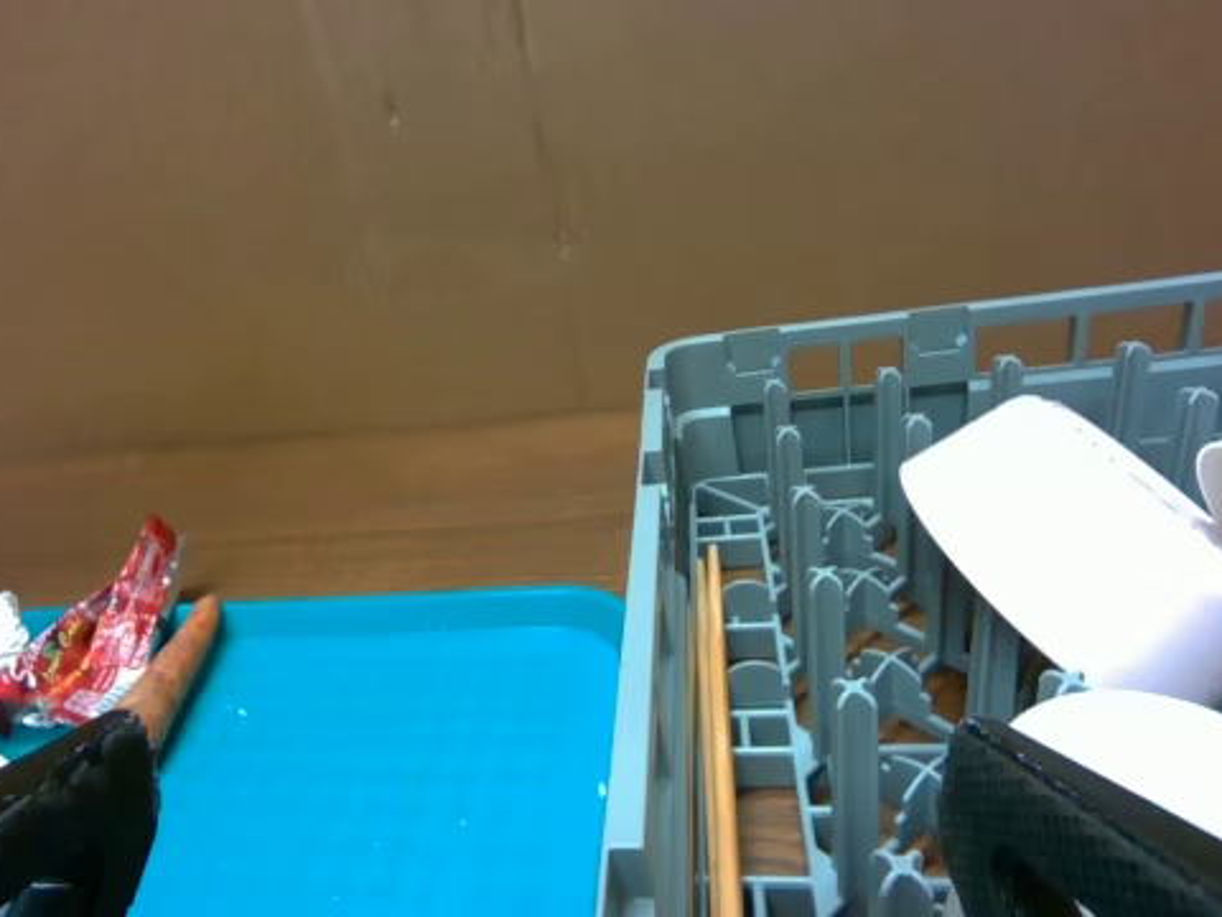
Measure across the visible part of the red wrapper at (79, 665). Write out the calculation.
True size ≈ 10.6 cm
Opposite edges: (25, 720), (177, 566)
Size in pixels = √((177 - 25)² + (720 - 566)²) = 216 px
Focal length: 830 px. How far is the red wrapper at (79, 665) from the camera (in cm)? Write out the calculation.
Depth = focal length · true size / size in pixels = 830 · 10.6 / 216 = 40.7 cm
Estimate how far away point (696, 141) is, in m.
0.540
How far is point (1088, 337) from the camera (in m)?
0.412
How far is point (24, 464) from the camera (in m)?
0.781
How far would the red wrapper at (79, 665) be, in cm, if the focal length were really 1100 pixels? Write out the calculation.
Depth = focal length · true size / size in pixels = 1100 · 10.6 / 216 = 54.0 cm
